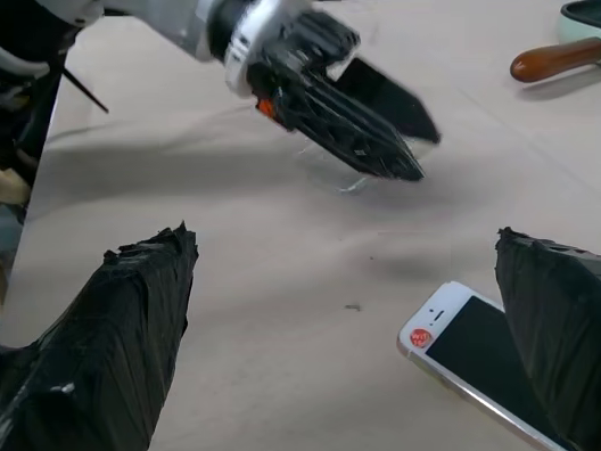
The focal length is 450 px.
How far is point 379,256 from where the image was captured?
26.3cm

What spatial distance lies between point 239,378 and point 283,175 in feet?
0.52

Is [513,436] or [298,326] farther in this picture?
[298,326]

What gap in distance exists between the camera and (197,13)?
0.24 m

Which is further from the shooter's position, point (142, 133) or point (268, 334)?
point (142, 133)

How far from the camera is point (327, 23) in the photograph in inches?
9.22

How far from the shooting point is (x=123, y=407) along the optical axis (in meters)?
0.07

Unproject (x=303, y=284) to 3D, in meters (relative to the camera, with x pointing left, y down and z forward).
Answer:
(-0.002, 0.032, 0.249)

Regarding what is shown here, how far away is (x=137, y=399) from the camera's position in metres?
0.07

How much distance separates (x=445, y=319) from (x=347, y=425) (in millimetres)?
74

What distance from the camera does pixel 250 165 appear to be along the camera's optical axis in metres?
0.33

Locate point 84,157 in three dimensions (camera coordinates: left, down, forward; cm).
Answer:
(16.7, -5.2, 34.5)

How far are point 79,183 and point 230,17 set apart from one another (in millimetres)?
165

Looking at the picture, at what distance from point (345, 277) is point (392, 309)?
0.03 metres

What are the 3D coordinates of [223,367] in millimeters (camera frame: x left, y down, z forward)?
(36, 66, 211)

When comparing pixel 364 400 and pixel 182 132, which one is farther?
pixel 182 132

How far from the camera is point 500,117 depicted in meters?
0.38

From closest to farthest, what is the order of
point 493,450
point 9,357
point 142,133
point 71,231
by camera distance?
point 9,357, point 493,450, point 71,231, point 142,133

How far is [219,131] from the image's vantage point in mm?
373

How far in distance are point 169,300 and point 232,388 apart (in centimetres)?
13.4

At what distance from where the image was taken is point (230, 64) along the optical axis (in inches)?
9.40

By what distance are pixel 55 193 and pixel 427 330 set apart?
25.9 centimetres

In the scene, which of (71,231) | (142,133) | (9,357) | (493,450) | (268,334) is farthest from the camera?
(142,133)
